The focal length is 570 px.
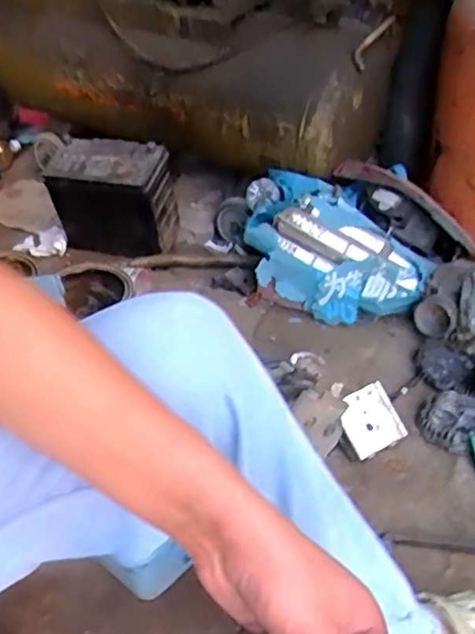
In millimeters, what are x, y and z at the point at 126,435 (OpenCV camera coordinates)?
(-59, 64, 293)

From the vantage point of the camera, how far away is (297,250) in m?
1.066

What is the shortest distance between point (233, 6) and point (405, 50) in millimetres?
343

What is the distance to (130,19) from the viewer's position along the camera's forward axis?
3.976 ft

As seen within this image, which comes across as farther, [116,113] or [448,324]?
[116,113]

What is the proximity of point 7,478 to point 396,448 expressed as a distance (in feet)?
2.049

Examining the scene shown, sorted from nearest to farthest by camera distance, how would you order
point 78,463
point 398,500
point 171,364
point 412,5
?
point 78,463
point 171,364
point 398,500
point 412,5

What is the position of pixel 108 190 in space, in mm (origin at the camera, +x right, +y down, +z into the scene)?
(-250, -236, 1110)

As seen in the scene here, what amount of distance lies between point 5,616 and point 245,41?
3.595 ft

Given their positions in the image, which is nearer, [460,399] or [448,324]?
[460,399]

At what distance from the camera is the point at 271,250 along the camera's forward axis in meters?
1.067

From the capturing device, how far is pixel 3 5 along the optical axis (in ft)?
4.371

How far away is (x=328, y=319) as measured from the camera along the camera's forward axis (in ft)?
3.471

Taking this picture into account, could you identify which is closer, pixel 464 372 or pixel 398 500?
pixel 398 500

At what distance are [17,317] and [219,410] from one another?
0.154m

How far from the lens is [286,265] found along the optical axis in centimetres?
106.3

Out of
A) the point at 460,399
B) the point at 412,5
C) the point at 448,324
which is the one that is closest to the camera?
the point at 460,399

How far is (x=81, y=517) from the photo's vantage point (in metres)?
0.370

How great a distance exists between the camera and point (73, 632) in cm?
62.2

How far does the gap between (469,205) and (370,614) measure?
0.923 m

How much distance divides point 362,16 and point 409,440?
83.2cm

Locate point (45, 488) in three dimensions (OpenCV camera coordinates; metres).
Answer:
(-0.129, 0.116, 0.358)

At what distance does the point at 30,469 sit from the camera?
35.8 cm
